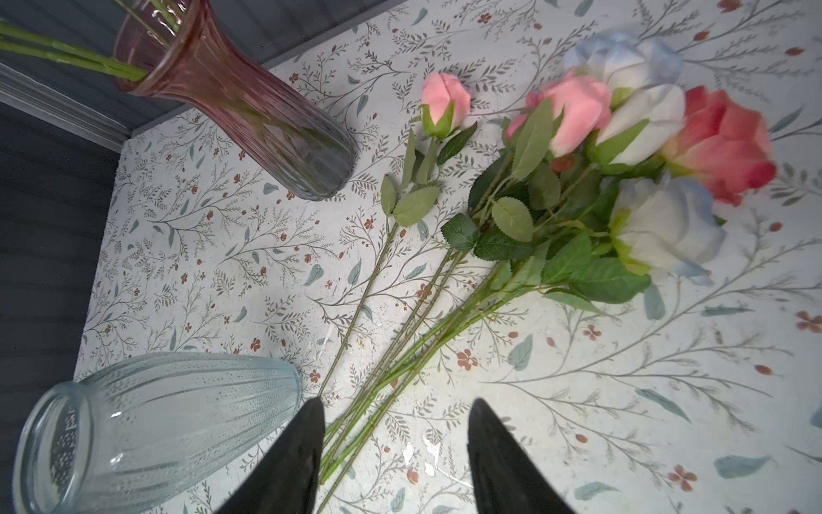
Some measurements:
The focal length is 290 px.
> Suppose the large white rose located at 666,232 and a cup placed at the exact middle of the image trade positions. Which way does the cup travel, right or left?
right
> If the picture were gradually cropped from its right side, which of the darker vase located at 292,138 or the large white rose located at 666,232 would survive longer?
the darker vase
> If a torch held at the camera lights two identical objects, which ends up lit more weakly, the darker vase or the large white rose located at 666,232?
the darker vase
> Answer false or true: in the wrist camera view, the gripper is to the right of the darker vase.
true
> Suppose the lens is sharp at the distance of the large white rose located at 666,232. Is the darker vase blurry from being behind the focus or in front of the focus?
behind the focus
